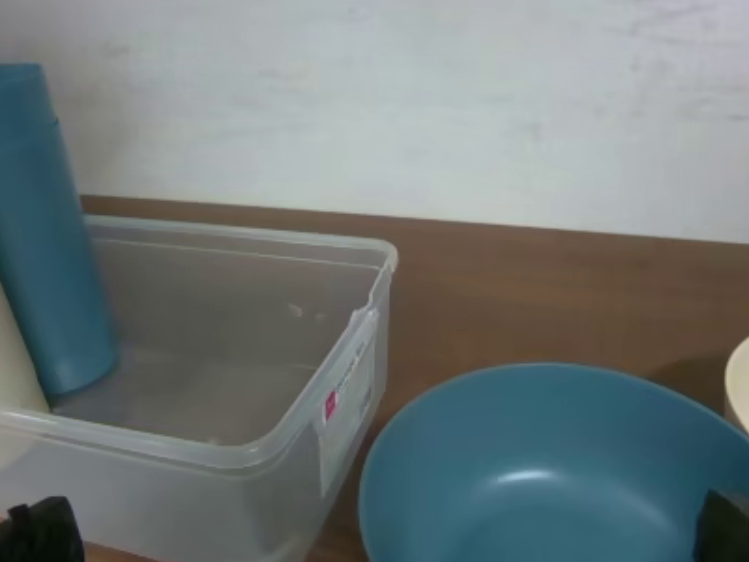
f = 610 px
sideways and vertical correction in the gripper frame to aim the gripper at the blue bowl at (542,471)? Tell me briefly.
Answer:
Move the gripper 8.5 centimeters right and 13.4 centimeters down.
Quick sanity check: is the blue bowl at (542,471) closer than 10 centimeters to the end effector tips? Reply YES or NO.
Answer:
NO
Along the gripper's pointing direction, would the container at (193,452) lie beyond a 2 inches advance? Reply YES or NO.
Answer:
YES
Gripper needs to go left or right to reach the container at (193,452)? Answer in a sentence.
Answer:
To reach the container at (193,452), the hand has to go left.
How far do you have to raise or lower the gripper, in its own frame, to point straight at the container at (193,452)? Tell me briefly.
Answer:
Move the gripper 7.1 centimeters down.
